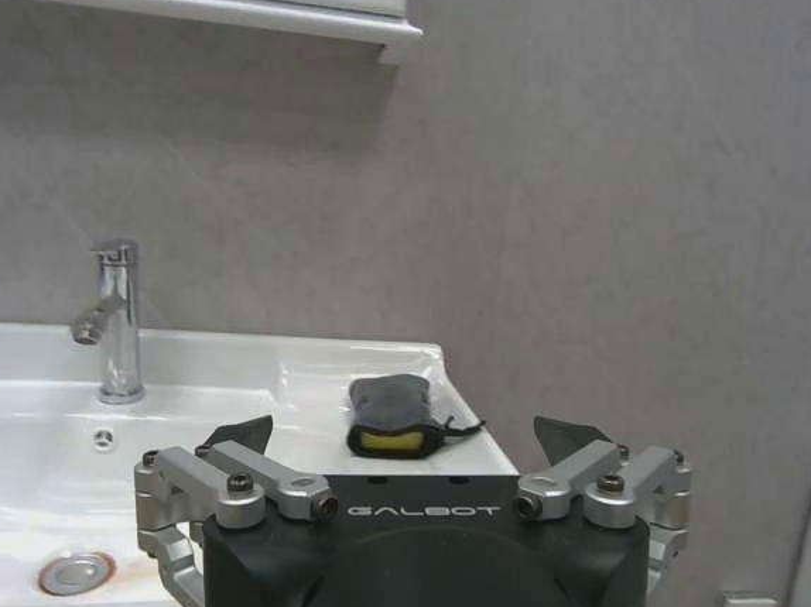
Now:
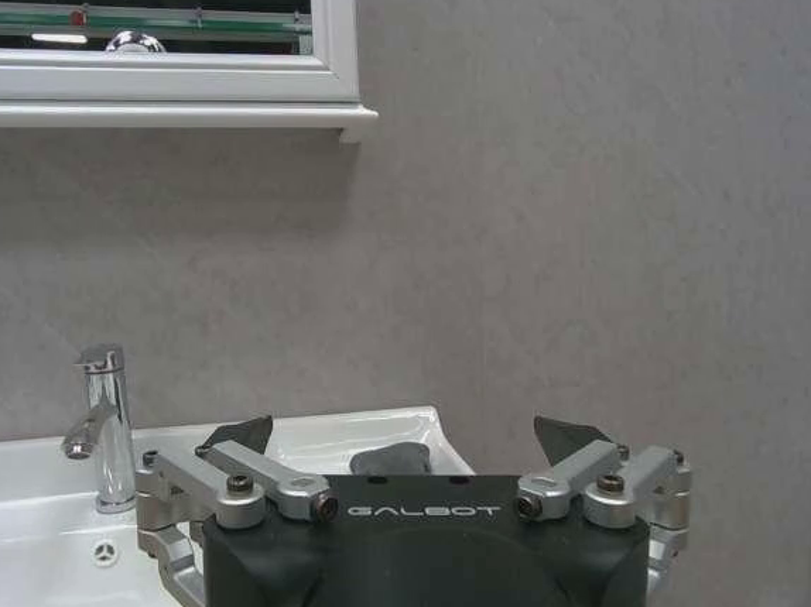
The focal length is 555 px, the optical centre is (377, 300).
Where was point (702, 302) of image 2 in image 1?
[728, 277]
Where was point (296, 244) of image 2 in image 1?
[321, 163]
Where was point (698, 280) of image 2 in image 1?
[728, 254]
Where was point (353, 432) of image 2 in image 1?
[357, 358]
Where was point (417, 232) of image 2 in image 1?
[446, 166]
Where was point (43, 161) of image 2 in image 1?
[73, 44]
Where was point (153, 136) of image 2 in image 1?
[188, 31]
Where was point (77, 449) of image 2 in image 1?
[84, 334]
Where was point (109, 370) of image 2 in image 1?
[122, 264]
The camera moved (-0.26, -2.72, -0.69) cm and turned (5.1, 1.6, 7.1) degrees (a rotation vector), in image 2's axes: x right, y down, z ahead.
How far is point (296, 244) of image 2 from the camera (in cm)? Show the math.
Match in image 1: (321, 163)
Lens distortion: small
With the camera's turn undone = (321, 163) rotated by (-5.1, -1.6, -7.1) degrees = (293, 223)
Shift in y = 223 - 244 = -21 px
Pixels from centre = 223 - 300 = -77 px
Depth = (focal length · move down - pixels from centre · move ahead) / shift = (555 · (-2.72) - (-77) · (-0.69)) / (-21) = (-1509.6 - 53.13) / (-21) = -1562.73 / (-21) = 74.4 cm
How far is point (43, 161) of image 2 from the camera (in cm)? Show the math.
Match in image 1: (73, 44)
Lens distortion: small
With the camera's turn undone = (73, 44) rotated by (-5.1, -1.6, -7.1) degrees = (37, 137)
Shift in y = 137 - 161 = -24 px
Pixels from centre = 137 - 300 = -163 px
Depth = (focal length · move down - pixels from centre · move ahead) / shift = (555 · (-2.72) - (-163) · (-0.69)) / (-24) = (-1509.6 - 112.47) / (-24) = -1622.07 / (-24) = 67.6 cm
